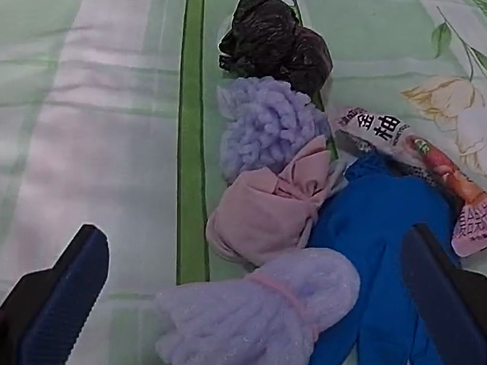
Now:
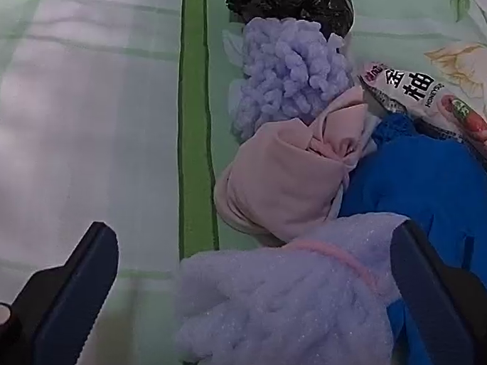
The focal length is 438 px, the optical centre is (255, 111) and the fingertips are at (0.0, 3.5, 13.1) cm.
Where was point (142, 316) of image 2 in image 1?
[144, 328]
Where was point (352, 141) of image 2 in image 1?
[317, 183]
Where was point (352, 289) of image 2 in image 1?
[284, 316]
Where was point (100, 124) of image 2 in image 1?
[112, 176]
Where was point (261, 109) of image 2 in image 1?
[242, 159]
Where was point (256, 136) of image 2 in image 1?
[235, 182]
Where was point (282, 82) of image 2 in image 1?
[259, 135]
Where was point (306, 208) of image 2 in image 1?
[276, 240]
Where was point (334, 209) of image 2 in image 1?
[303, 240]
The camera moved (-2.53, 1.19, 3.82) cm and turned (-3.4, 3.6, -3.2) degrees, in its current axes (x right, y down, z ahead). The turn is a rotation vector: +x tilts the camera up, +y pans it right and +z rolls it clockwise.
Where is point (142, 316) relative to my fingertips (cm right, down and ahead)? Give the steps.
Same point in image 1: (144, 328)
Lens distortion: too large to triangulate
Depth by eye ~ 13.8 cm
Right of the camera ~ -4.0 cm
Down from the camera ~ 7.2 cm
From the fingertips = (right, down, depth) - fingertips = (-4.0, 7.2, 13.8) - (0.0, 3.5, 13.1) = (-4.0, 3.7, 0.7) cm
Would closing now pinch that exact spot? no
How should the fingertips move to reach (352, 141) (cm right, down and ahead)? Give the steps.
Same point in image 1: (317, 183)
Lens distortion: small
With the camera's turn undone = (317, 183) rotated by (3.4, -3.6, 3.2) degrees = (285, 159)
Parallax in x = 285 - 352 = -67 px
Pixels from centre = 285 - 255 = 30 px
Depth = (focal length * move right - pixels from centre * move ahead) / parallax = (438 * (-2.53) - 30 * 3.82) / (-67) = (-1108.14 - 114.6) / (-67) = -1222.74 / (-67) = 18.2 cm
Right of the camera = (x - centre x) * depth / focal length = (352 - 255) * 18.2 / 438 = 4.0 cm
Down from the camera = (y - centre y) * depth / focal length = (141 - 111) * 18.2 / 438 = 1.2 cm
From the fingertips = (right, down, depth) - fingertips = (4.0, 1.2, 18.2) - (0.0, 3.5, 13.1) = (4.0, -2.3, 5.1) cm
Would closing now pinch that exact spot? no
